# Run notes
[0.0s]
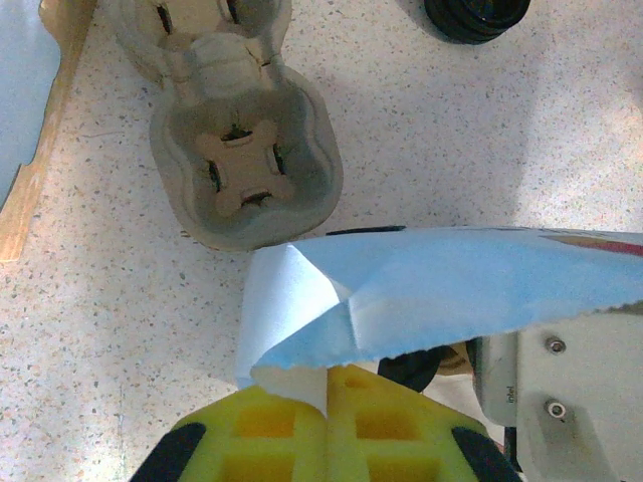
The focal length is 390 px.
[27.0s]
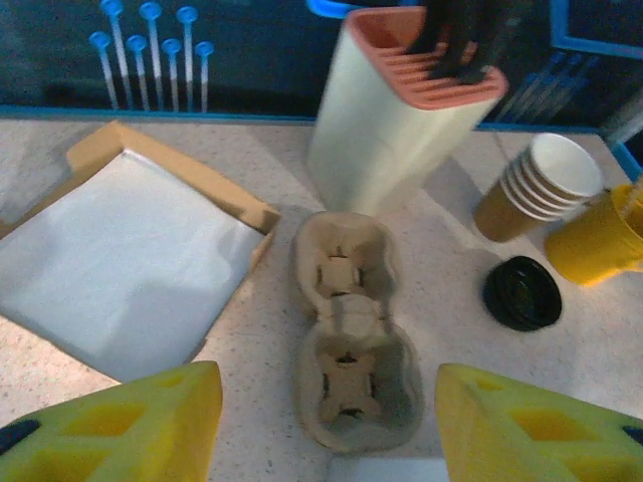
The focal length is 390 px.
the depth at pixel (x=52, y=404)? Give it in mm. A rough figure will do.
325
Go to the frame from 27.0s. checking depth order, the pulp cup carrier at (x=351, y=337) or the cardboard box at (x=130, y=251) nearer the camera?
pulp cup carrier
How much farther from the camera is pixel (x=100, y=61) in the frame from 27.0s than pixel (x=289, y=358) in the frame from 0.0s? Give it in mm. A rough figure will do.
381
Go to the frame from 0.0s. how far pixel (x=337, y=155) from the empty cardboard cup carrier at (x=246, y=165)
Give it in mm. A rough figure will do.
67
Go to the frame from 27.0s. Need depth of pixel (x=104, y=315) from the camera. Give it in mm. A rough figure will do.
360
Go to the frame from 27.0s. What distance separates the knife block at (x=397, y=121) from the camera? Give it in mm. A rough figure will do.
340
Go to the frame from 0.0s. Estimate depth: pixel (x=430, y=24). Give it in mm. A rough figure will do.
351
